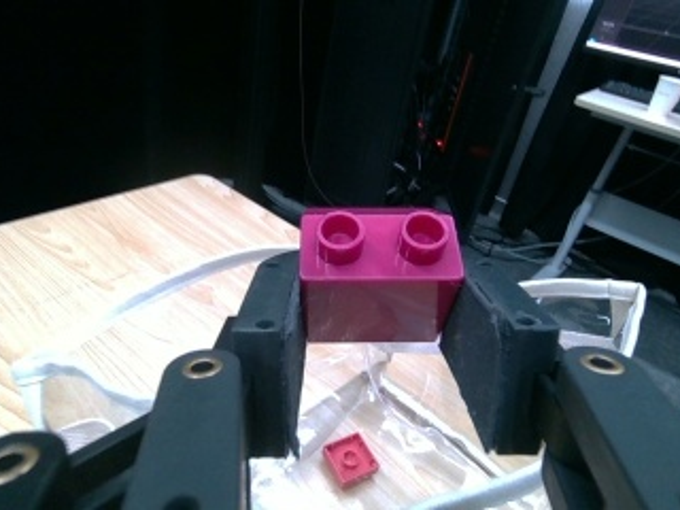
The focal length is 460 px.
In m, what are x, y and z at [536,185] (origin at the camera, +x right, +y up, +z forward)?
(0.806, 0.284, 1.898)

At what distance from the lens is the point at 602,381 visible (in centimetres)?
6.3

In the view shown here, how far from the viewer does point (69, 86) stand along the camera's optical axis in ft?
3.96

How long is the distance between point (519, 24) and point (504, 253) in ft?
2.83

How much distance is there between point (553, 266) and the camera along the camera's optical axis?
1789 mm

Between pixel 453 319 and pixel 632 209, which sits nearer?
pixel 453 319

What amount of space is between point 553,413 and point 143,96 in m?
1.53

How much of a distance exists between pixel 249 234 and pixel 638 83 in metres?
1.52

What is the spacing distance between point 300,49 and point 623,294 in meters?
1.45

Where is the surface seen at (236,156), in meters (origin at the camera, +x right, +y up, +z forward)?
(-0.382, 0.366, 1.709)

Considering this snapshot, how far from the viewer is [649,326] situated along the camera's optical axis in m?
1.70

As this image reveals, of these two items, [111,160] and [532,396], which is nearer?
[532,396]

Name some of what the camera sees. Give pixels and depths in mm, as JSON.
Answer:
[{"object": "cup", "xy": [672, 94], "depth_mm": 1230}, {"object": "red brick", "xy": [351, 457], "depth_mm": 341}, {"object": "magenta two-stud brick", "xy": [381, 275], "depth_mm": 90}]

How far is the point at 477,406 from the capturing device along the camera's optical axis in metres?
0.08

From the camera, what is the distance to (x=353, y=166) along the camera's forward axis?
167.1 cm

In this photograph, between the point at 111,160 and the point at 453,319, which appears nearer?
the point at 453,319

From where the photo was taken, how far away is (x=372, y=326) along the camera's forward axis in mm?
98

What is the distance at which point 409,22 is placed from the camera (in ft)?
4.58
